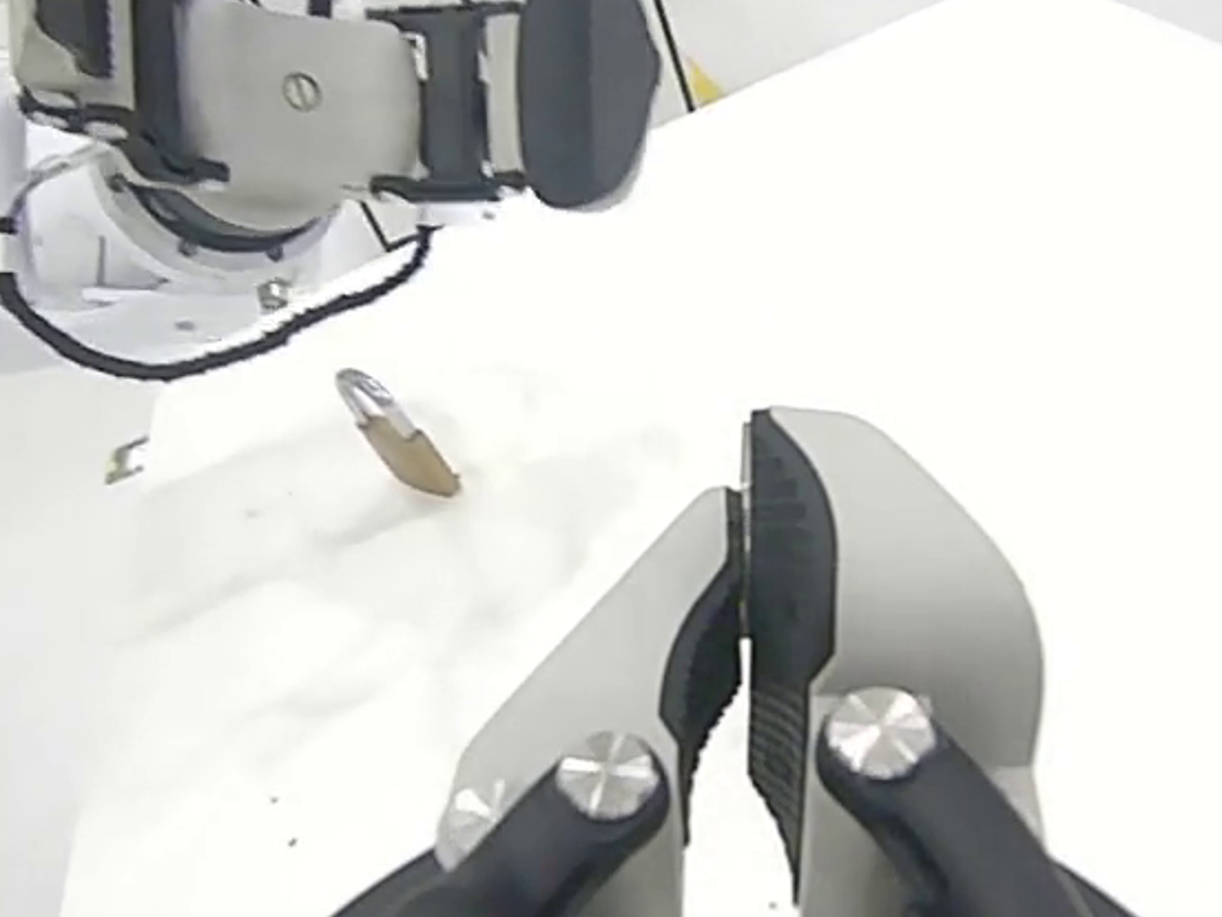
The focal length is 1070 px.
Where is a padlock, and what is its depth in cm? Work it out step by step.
Location: (397, 437)
Edges: (341, 374), (446, 498)
Apparent size = sqrt((446 - 341)^2 + (498 - 374)^2) = 162 px
True size ≈ 6.9 cm
Distance = focal length * true size / apparent size = 1070 * 6.9 / 162 = 45.6 cm
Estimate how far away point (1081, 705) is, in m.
0.286
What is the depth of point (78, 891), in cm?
35.5
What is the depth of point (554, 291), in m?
0.557
